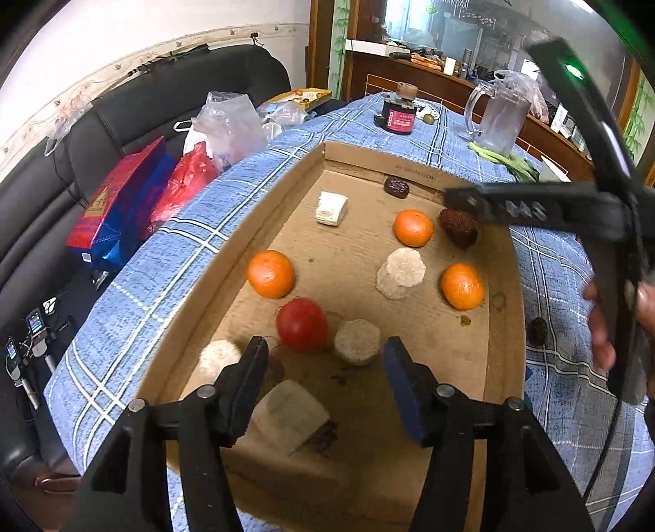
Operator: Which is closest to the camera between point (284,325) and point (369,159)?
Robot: point (284,325)
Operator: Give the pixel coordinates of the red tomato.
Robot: (303,323)
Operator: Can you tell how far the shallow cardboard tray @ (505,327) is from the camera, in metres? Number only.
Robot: 0.150
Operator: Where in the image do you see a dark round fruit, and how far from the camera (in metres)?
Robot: (396,185), 0.243 m
